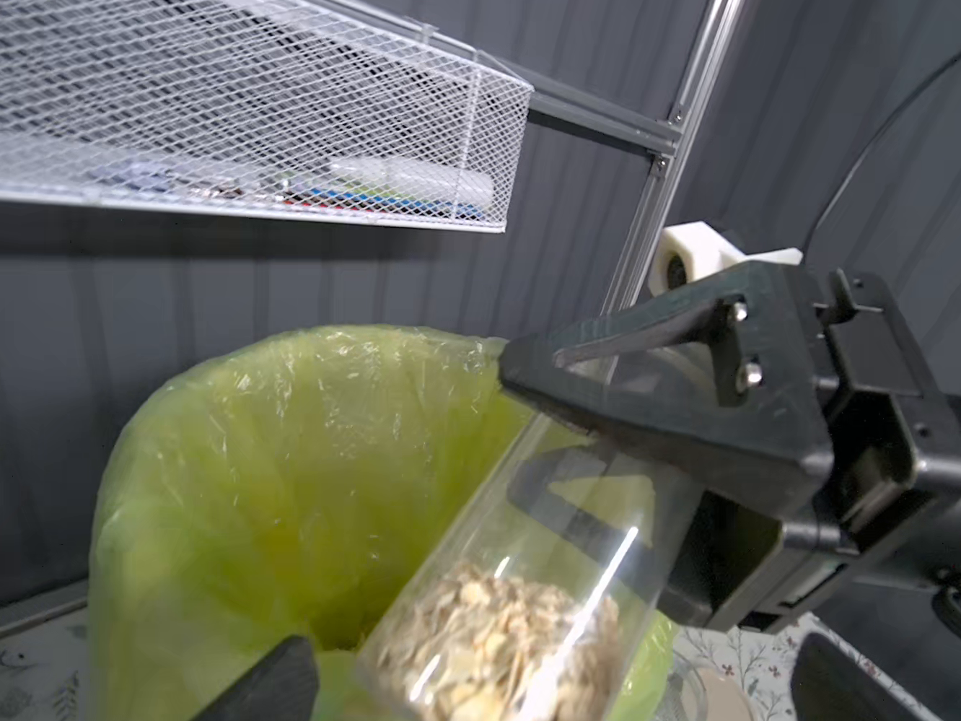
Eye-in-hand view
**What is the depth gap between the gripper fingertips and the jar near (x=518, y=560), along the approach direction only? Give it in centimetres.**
1.4 cm

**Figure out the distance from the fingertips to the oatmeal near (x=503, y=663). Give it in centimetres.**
1.0 cm

